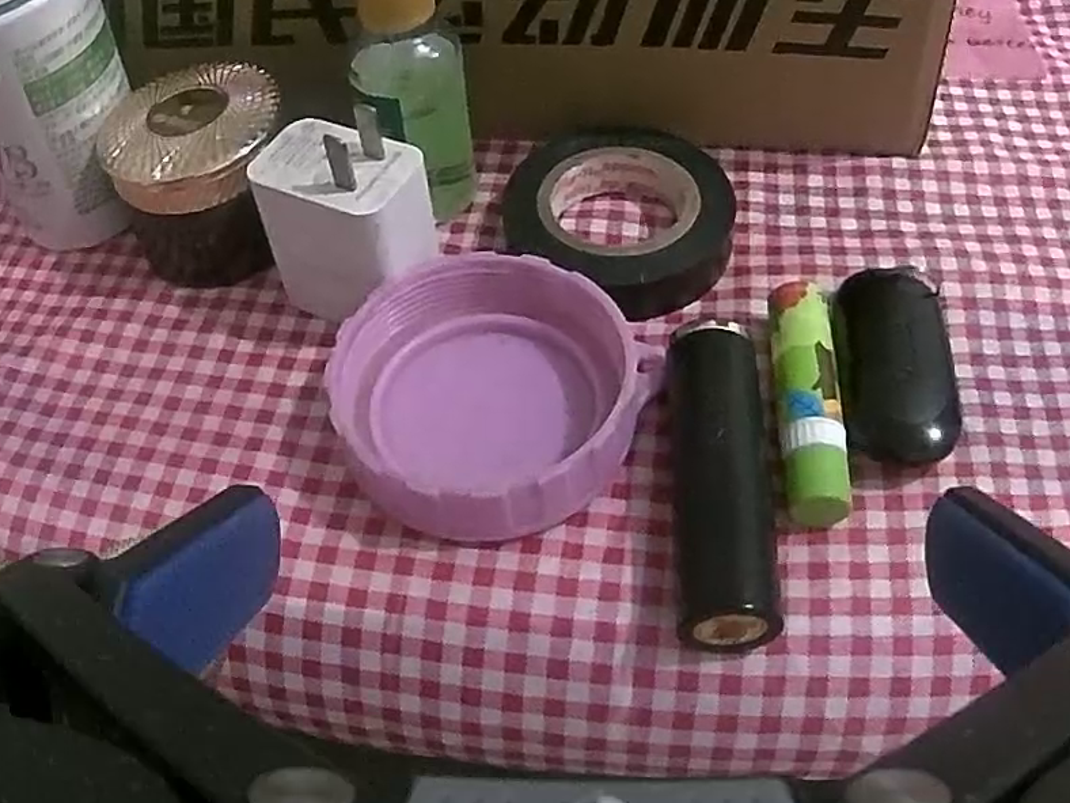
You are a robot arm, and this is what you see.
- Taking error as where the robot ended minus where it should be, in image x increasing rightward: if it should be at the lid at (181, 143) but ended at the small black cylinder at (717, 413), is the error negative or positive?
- positive
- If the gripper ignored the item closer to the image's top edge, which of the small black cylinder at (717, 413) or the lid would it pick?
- the small black cylinder
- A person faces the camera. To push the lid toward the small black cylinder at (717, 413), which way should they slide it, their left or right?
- left
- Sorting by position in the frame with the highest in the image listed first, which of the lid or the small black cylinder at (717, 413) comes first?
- the lid
